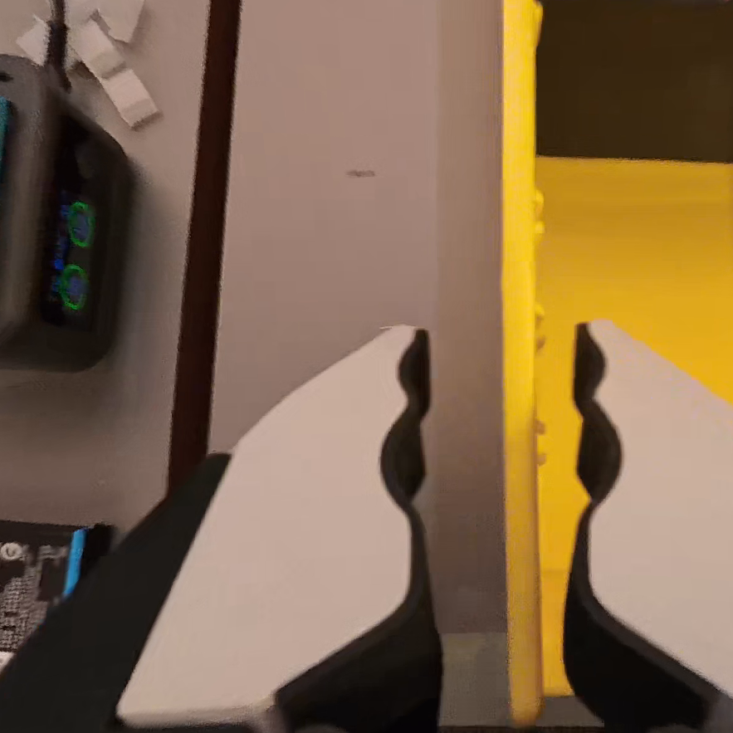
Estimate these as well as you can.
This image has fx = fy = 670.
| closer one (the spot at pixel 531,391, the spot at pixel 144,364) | the spot at pixel 531,391 |
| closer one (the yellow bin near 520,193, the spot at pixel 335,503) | the spot at pixel 335,503 |
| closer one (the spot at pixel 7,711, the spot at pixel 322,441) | the spot at pixel 7,711 |
